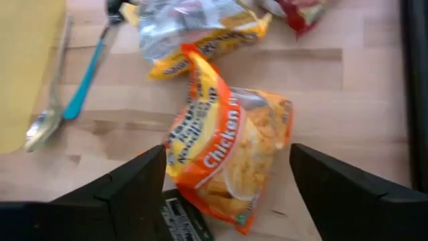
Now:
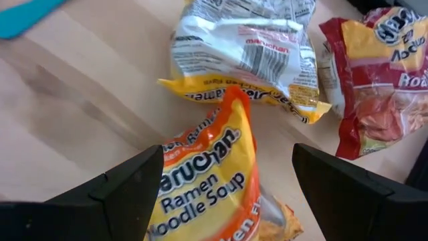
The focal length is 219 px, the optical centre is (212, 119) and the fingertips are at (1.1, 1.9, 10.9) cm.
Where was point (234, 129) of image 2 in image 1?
[197, 68]
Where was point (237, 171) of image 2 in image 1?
[210, 88]
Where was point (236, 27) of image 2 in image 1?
[165, 15]
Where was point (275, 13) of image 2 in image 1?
out of view
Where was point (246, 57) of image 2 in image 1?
[179, 25]
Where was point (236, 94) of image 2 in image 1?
[187, 49]
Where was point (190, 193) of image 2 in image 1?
[192, 122]
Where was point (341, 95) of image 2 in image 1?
[272, 1]
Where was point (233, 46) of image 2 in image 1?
[168, 25]
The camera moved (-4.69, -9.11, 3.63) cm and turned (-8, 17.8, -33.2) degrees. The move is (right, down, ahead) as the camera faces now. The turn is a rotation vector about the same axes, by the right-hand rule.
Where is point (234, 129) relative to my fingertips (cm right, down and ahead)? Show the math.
Same point in image 1: (197, 68)
Lens distortion: small
Corrected for the turn = (197, 68) rotated by (8, -17.8, 33.2) degrees = (170, 12)
Disparity in y = 12 - 129 = -117 px
Pixels from centre = 12 - 119 = -107 px
Depth = (focal length * move down - pixels from centre * move ahead) / disparity = (219 * (-9.11) - (-107) * 3.63) / (-117) = (-1995.09 - (-388.41)) / (-117) = -1606.68 / (-117) = 13.7 cm
Right of the camera = (x - centre x) * depth / focal length = (234 - 212) * 13.7 / 219 = 1.4 cm
Down from the camera = (y - centre y) * depth / focal length = (129 - 119) * 13.7 / 219 = 0.6 cm
From the fingertips = (right, down, depth) - fingertips = (1.4, 0.6, 13.7) - (1.1, 1.9, 10.9) = (0.3, -1.3, 2.8) cm
Is that point where the fingertips would close? no
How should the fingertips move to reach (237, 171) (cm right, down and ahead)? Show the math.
Same point in image 1: (210, 88)
Lens distortion: small
Corrected for the turn = (210, 88) rotated by (8, -17.8, 33.2) degrees = (171, 40)
Disparity in y = 40 - 171 = -131 px
Pixels from centre = 40 - 119 = -79 px
Depth = (focal length * move down - pixels from centre * move ahead) / disparity = (219 * (-9.11) - (-79) * 3.63) / (-131) = (-1995.09 - (-286.77)) / (-131) = -1708.32 / (-131) = 13.0 cm
Right of the camera = (x - centre x) * depth / focal length = (237 - 212) * 13.0 / 219 = 1.5 cm
Down from the camera = (y - centre y) * depth / focal length = (171 - 119) * 13.0 / 219 = 3.1 cm
From the fingertips = (right, down, depth) - fingertips = (1.5, 3.1, 13.0) - (1.1, 1.9, 10.9) = (0.4, 1.2, 2.1) cm
Is that point where the fingertips would close? no
